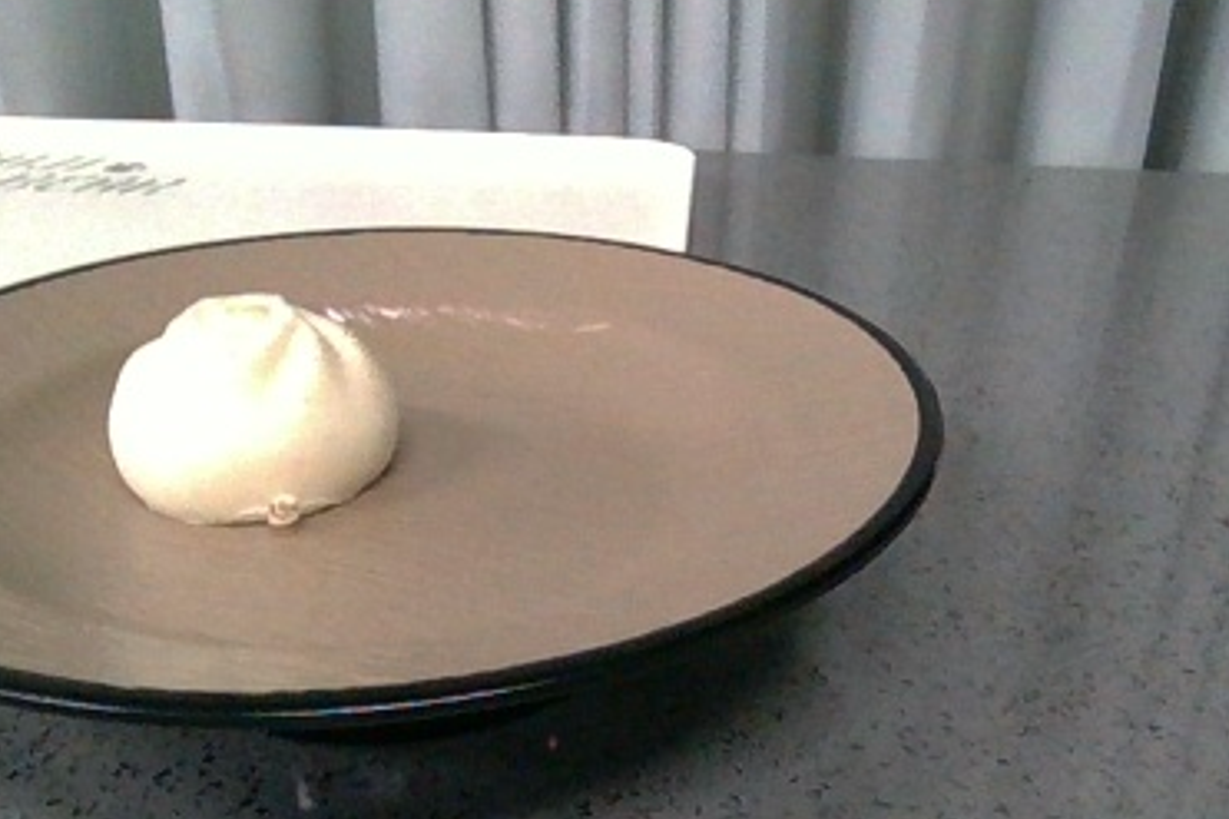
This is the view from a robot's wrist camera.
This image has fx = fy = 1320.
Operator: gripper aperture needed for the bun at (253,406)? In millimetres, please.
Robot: Around 56 millimetres, I'd say.
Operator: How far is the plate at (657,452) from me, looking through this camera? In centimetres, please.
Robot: Roughly 29.2 centimetres.
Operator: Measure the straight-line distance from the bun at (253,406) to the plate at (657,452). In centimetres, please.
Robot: Estimated: 8.9 centimetres.
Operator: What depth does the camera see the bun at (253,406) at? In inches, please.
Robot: Around 9.8 inches.
